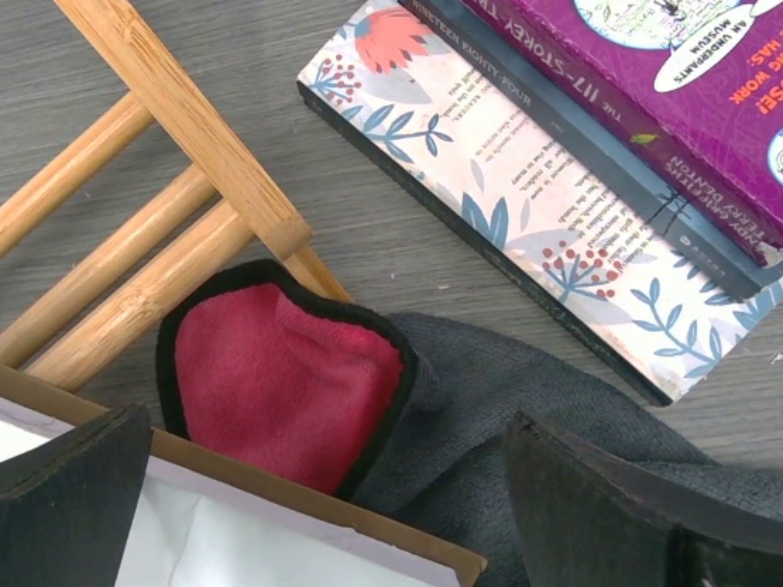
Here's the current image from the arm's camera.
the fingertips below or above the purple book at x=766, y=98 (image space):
Below.
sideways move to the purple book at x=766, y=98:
131 mm to the right.
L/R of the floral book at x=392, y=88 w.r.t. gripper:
Right.
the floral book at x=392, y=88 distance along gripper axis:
157 mm.
